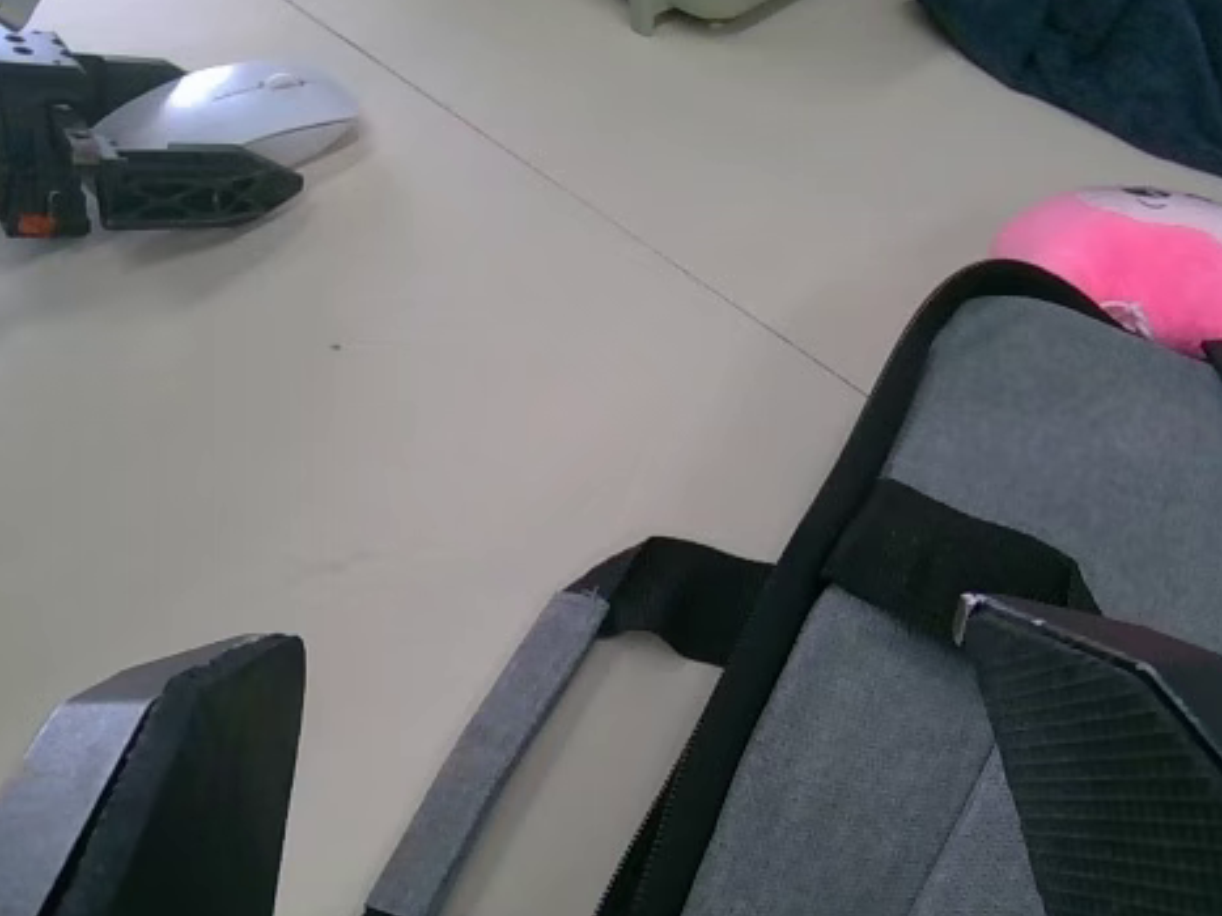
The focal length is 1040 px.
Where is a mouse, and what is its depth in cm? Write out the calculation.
Position in the image: (283, 111)
Edges: (132, 99), (356, 122)
Apparent span = √((356 - 132)² + (122 - 99)²) = 225 px
True span ≈ 8.5 cm
Depth = focal length × true span / apparent span = 1040 × 8.5 / 225 = 39.3 cm
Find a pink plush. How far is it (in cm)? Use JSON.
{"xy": [1186, 268], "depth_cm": 30.5}
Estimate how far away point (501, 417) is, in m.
0.332
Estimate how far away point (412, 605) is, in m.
0.289
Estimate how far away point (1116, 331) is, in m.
0.293
